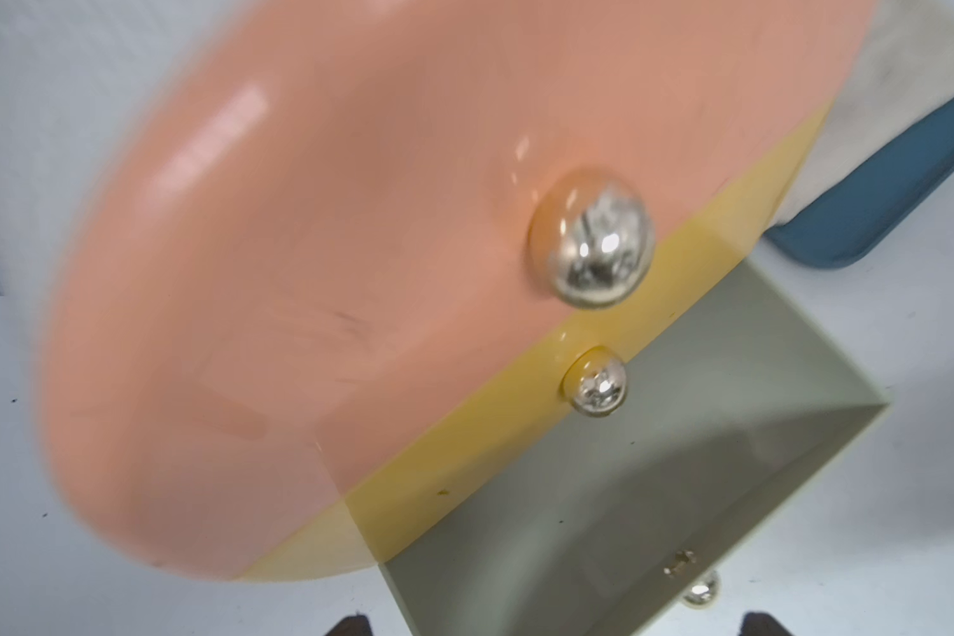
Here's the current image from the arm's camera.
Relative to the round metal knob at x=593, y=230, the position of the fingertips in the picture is lower.
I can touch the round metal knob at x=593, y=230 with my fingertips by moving 0.009 m to the right, 0.078 m up and 0.003 m forward.
